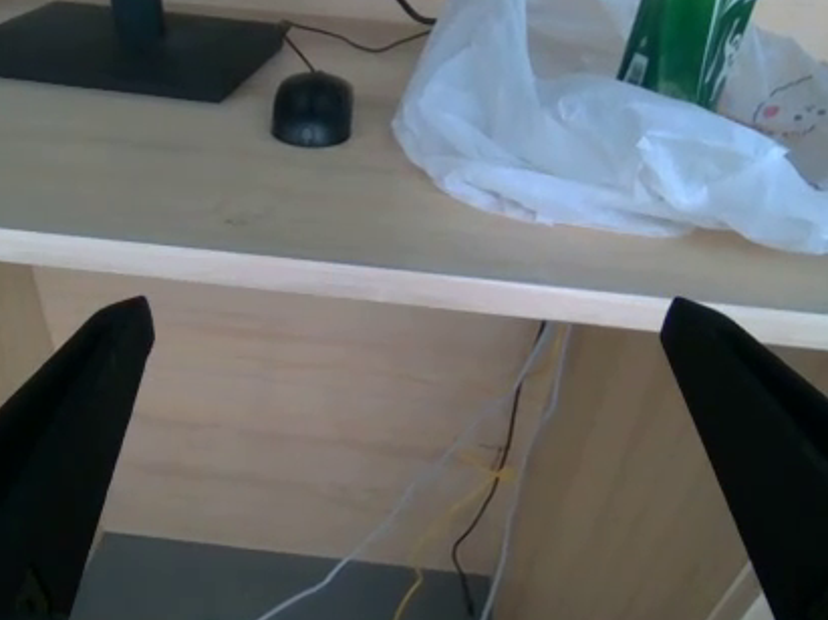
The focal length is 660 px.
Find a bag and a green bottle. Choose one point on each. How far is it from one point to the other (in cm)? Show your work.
Bag: pixel (546, 141), depth: about 32.8 cm
Green bottle: pixel (698, 1), depth: about 35.9 cm
Gap in the image plane: about 12.7 cm
Depth gap = 35.9 - 32.8 = 3.1 cm
Straight-line distance = sqrt(gap in the image plane^2 + depth gap^2) = sqrt(12.7^2 + 3.1^2) = 13.1 cm
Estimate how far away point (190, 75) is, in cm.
47.0
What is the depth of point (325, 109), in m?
0.402
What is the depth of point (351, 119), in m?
0.441
